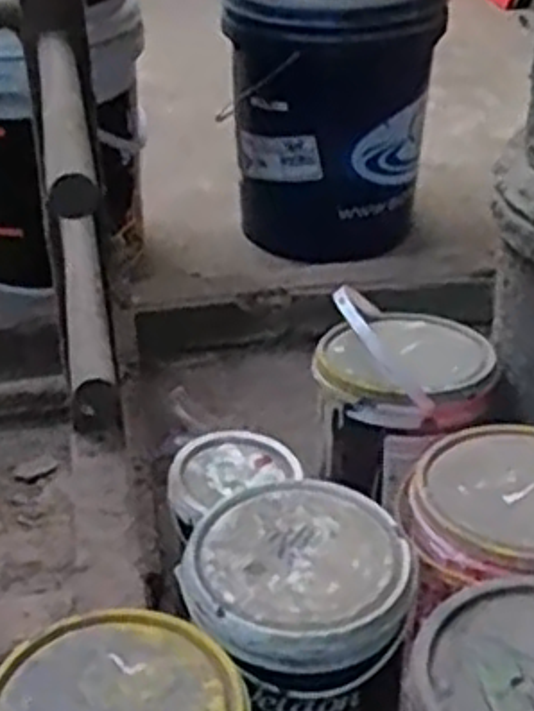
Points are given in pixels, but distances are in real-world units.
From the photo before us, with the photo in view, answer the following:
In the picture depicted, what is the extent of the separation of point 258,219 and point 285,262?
0.21 meters

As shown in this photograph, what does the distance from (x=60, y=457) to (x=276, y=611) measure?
20.73 inches

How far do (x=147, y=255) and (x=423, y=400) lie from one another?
36.03 inches

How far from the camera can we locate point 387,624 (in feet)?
2.62

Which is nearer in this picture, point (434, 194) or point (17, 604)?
point (17, 604)

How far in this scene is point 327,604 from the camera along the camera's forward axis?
2.611ft

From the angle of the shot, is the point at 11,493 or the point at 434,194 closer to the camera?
the point at 11,493

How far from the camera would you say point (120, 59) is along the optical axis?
1.42 metres

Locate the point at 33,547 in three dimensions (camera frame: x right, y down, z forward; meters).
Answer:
(-0.249, 0.204, 1.106)

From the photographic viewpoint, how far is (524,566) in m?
0.83

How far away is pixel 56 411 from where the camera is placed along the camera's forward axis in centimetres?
132.2

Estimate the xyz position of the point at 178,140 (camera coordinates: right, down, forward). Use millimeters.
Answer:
(-172, -416, 2027)

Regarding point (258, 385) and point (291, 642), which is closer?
point (291, 642)

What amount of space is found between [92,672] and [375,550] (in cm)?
24.4

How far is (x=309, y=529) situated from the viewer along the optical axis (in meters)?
0.86

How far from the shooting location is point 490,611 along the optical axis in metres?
0.78

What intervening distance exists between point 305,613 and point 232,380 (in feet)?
2.27

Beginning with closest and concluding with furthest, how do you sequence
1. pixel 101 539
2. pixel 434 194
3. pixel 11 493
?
pixel 101 539
pixel 11 493
pixel 434 194

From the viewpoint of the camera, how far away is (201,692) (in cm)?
71.5

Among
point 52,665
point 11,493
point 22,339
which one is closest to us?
point 52,665

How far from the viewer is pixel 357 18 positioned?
1458 mm

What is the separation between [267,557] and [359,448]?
25.2 cm

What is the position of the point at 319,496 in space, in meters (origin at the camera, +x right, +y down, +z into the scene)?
(0.044, 0.120, 0.896)
